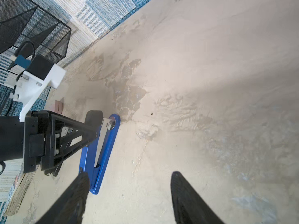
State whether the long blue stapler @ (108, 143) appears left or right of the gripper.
left

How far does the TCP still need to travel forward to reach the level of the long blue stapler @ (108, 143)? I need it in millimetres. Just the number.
158

